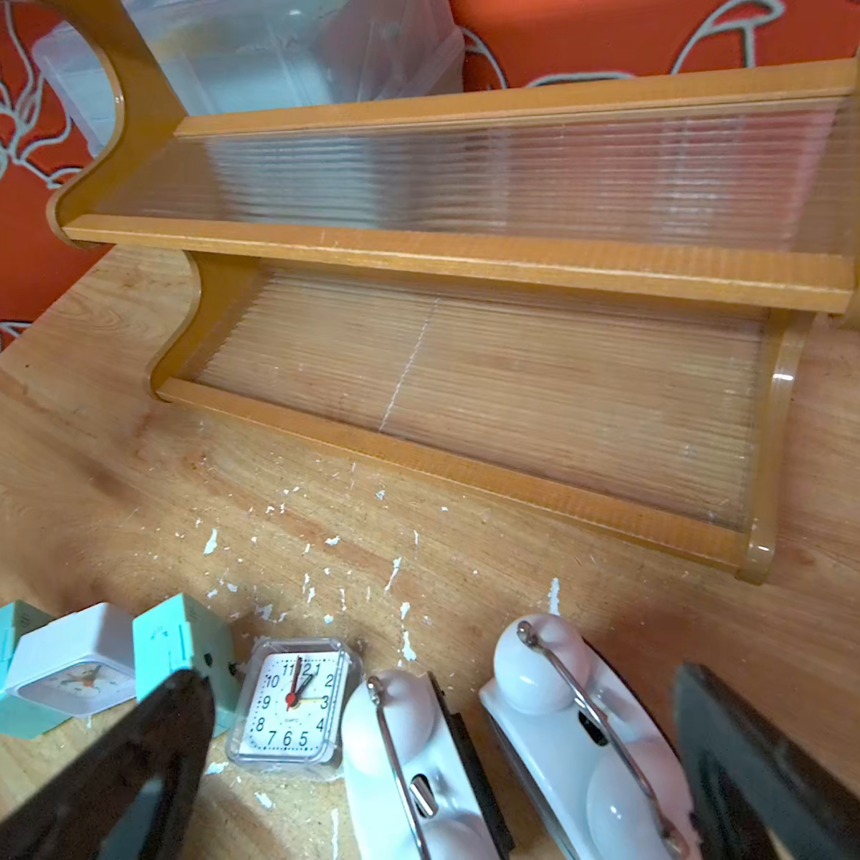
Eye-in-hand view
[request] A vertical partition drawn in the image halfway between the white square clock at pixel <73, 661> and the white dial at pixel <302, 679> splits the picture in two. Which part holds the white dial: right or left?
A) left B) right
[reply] B
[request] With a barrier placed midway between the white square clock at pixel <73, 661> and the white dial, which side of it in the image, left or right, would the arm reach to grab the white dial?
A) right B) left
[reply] A
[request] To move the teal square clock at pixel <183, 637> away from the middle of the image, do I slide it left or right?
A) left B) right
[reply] A
